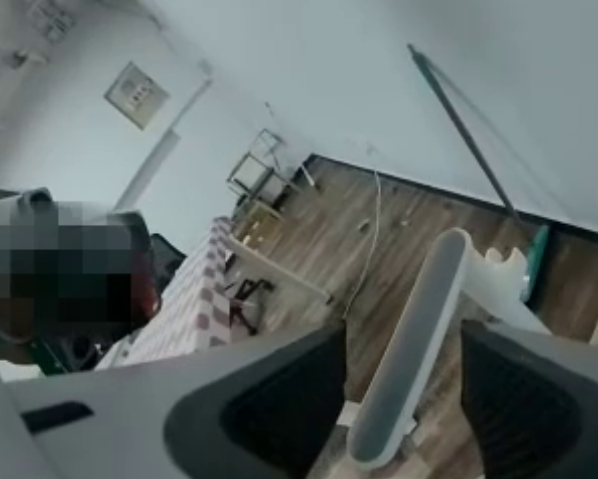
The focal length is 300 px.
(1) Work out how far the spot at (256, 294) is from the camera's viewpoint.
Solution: about 254.9 cm
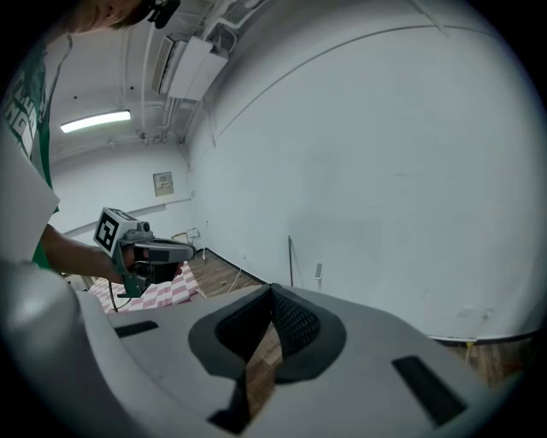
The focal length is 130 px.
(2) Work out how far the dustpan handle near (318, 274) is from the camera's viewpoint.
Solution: about 48.7 cm
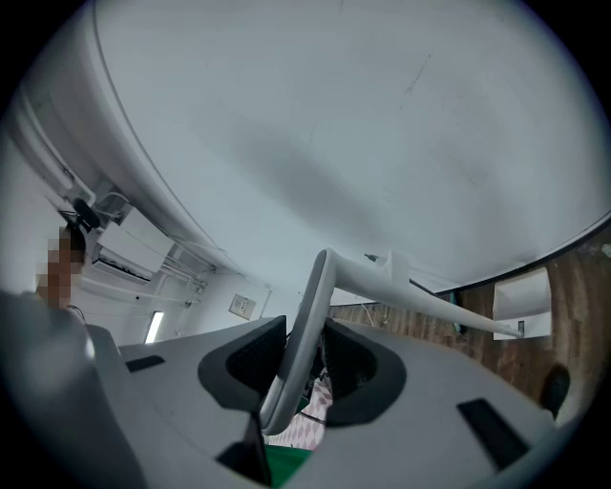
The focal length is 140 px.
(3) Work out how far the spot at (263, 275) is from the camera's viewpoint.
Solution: about 222.5 cm
